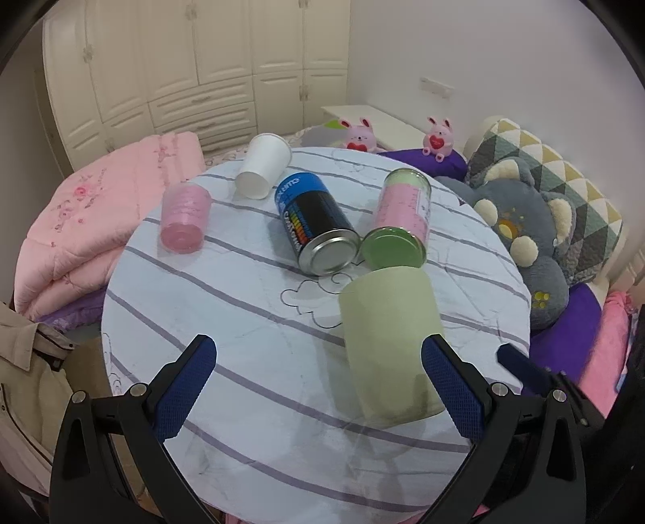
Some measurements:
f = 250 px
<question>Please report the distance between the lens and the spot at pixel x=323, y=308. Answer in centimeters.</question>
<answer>23.1 cm</answer>
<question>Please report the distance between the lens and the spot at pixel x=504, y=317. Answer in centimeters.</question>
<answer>21.6 cm</answer>
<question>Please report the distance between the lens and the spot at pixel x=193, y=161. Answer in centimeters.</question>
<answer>94.0 cm</answer>
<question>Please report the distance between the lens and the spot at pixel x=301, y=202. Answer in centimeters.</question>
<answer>24.6 cm</answer>
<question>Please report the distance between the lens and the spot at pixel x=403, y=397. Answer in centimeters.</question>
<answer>12.9 cm</answer>
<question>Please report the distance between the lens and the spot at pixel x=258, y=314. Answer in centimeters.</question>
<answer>22.6 cm</answer>
